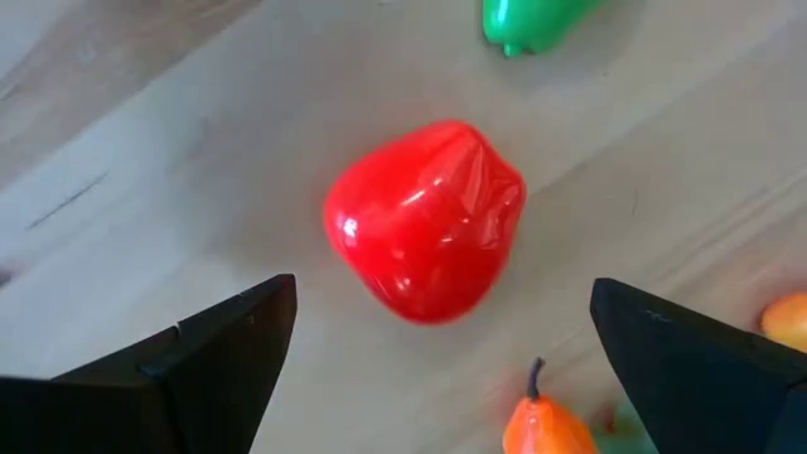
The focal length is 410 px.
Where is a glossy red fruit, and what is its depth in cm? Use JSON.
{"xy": [424, 206], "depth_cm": 10.1}
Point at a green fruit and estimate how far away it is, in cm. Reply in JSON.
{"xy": [525, 24], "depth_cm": 10.5}
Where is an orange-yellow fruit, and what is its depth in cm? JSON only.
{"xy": [786, 313], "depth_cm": 14.2}
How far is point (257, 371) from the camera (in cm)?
8.6
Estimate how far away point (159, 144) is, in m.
0.11
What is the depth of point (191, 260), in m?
0.12
